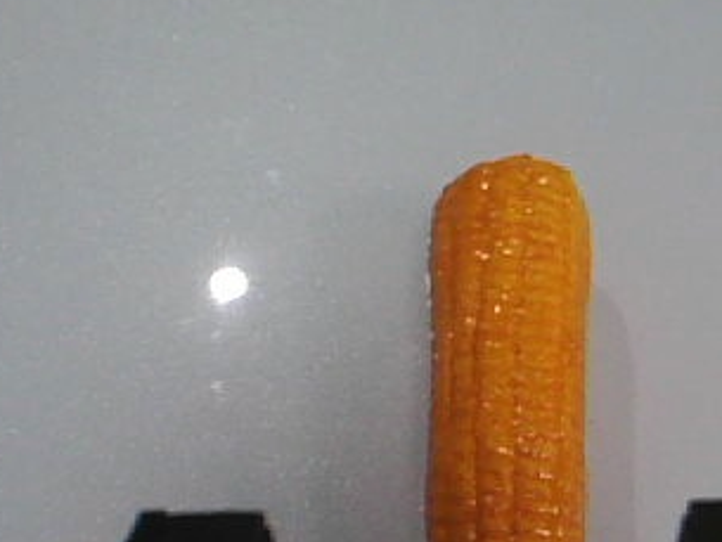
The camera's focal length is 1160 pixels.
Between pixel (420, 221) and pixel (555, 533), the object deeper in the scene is pixel (420, 221).
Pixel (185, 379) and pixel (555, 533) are 0.122 m apart.
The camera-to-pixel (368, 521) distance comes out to 0.310 m.
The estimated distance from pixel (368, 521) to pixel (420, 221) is 0.095 m.
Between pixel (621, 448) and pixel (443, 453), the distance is 0.061 m.
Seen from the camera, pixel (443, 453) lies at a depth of 0.278 m.
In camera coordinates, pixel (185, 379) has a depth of 0.337 m.
